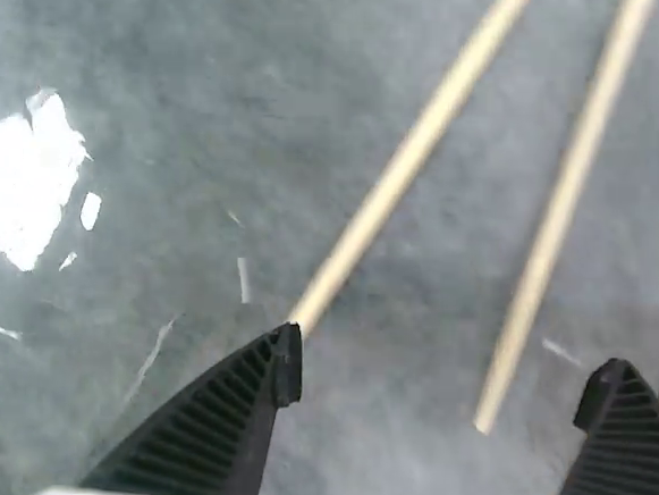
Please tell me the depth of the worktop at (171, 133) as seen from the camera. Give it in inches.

5.6 in.

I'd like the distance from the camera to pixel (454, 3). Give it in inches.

5.4 in.

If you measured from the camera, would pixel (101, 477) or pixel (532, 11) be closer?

Pixel (101, 477).

